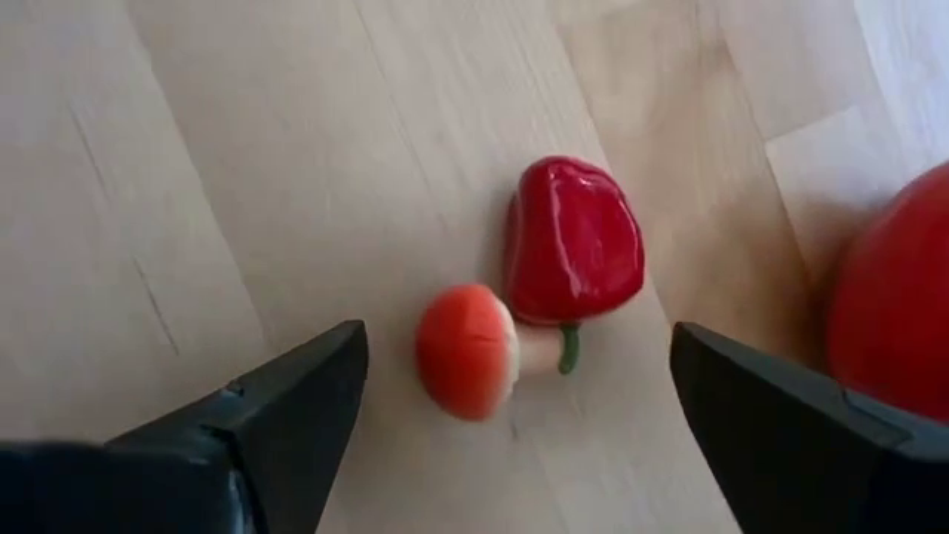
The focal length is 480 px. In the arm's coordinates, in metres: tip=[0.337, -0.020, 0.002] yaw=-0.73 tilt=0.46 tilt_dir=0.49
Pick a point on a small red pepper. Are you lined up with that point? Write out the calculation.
Small red pepper: at (574, 242)
Spot straight below the gripper: (518, 348)
Error right in the picture ≈ 0.008 m
Error up in the picture ≈ 0.023 m
Picture right, in the arm's axes = (cos(yaw), sin(yaw)) = (cos(-0.73), sin(-0.73)) = (0.745, -0.667)
Picture up, in the arm's axes = (-sin(yaw), cos(yaw)) = (0.667, 0.745)
Move = error right × picture right + error up × picture up = 0.008 × (0.745, -0.667) + 0.023 × (0.667, 0.745) = (0.021, 0.012) m
Target = tip + move = (0.337, -0.020) + (0.021, 0.012) = (0.358, -0.008) m
Distance to move = √(0.021² + 0.012²) = 0.024 m
Lined up (within 0.02 m)? 0.024 ≥ 0.02, so no
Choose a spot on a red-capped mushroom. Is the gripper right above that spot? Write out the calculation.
Red-capped mushroom: at (472, 352)
Spot straight below the gripper: (518, 348)
Error right in the picture ≈ -0.014 m
Error up in the picture ≈ 0.001 m
Picture right, in the arm's axes = (cos(yaw), sin(yaw)) = (cos(-0.73), sin(-0.73)) = (0.745, -0.667)
Picture up, in the arm's axes = (-sin(yaw), cos(yaw)) = (0.667, 0.745)
Move = error right × picture right + error up × picture up = -0.014 × (0.745, -0.667) + 0.001 × (0.667, 0.745) = (-0.010, 0.010) m
Target = tip + move = (0.337, -0.020) + (-0.010, 0.010) = (0.327, -0.010) m
Distance to move = √((-0.010)² + 0.010²) = 0.014 m
Lined up (within 0.02 m)? 0.014 < 0.02, so yes
